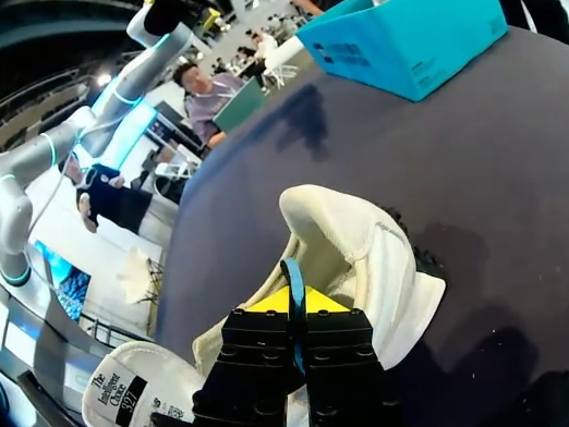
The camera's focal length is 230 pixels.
Along the viewing direction, how far away is point (191, 242)? Round it.
Answer:
50 cm
How far back from the lens is point (233, 193)? Round it.
Answer:
47 cm
I'm wondering how far point (233, 193) is from point (191, 242). Round it.
Answer:
16 cm
How much distance separates the camera from point (144, 199)? Round it.
Answer:
157 cm
Please report the distance between the lens and point (202, 309). Round it.
Answer:
32 cm
In the actual world, point (326, 317) is how far from point (144, 199)? Round it.
Answer:
187 cm
What distance is point (371, 291) from the camera at? Round it.
Answer:
9 cm
Range to point (379, 95)? Round it.
Answer:
30 cm
